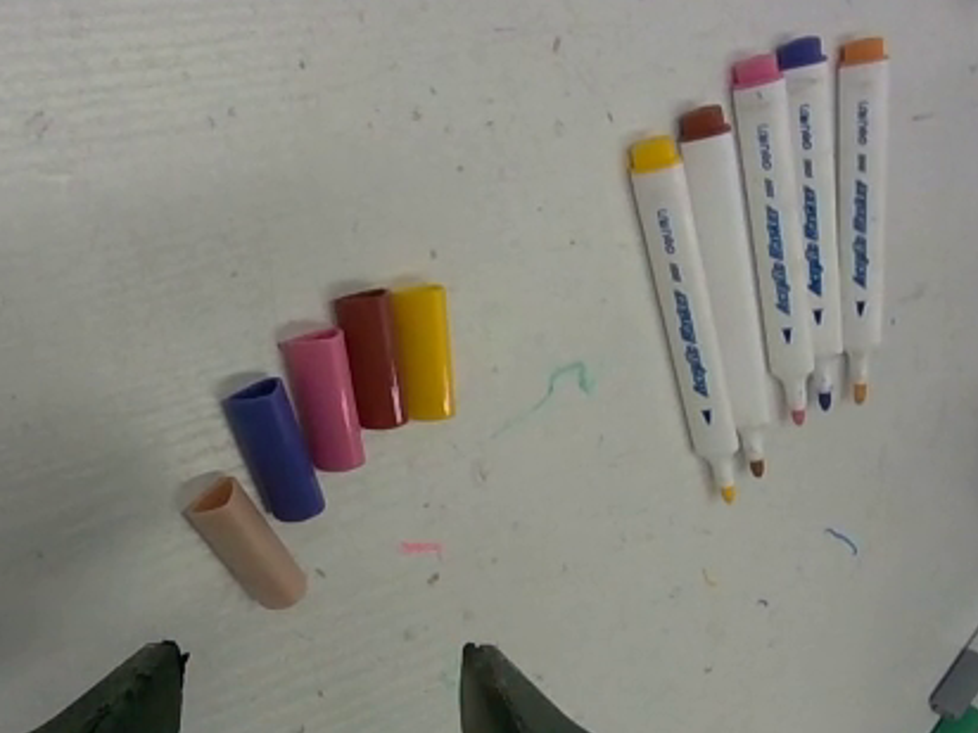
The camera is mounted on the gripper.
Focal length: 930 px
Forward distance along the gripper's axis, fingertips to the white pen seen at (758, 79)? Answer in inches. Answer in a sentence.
Along the gripper's pointing direction, the white pen seen at (758, 79) lies ahead of the fingertips by 6.7 in.

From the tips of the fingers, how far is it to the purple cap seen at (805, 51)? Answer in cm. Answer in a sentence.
The straight-line distance between the gripper tips and the purple cap seen at (805, 51) is 22.5 cm.

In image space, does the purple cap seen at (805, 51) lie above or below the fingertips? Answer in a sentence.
The purple cap seen at (805, 51) appears above the fingertips in the camera image.

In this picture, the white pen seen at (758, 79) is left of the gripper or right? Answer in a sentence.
To grasp the white pen seen at (758, 79), the jaws have to slide right.

